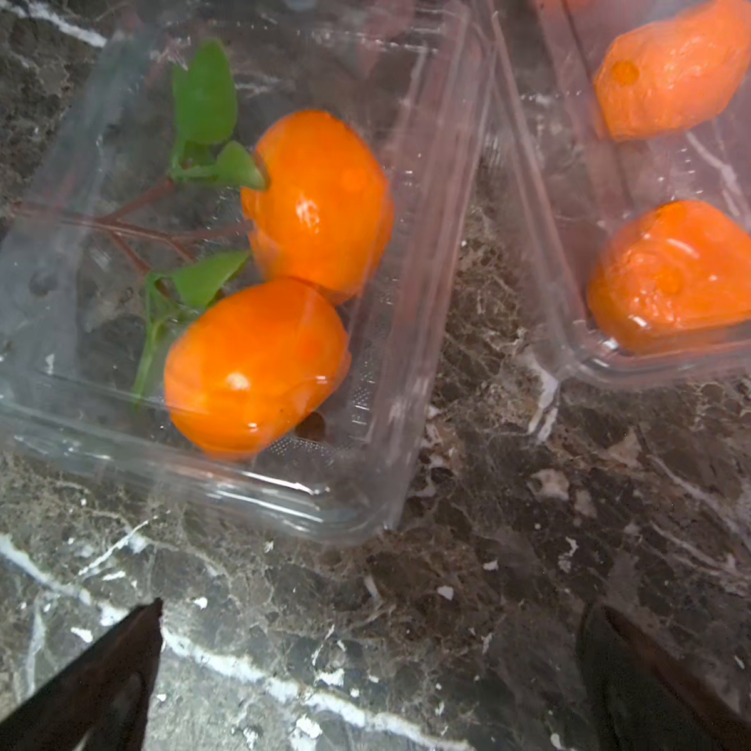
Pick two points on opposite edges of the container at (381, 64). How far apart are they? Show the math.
Real span ≈ 21.1 cm
Edges: (27, 193), (451, 285)
Span in pixels = √((451 - 27)² + (285 - 193)²) = 434 px
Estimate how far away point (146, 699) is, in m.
0.088
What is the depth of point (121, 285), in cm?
19.5
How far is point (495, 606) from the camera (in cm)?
16.3
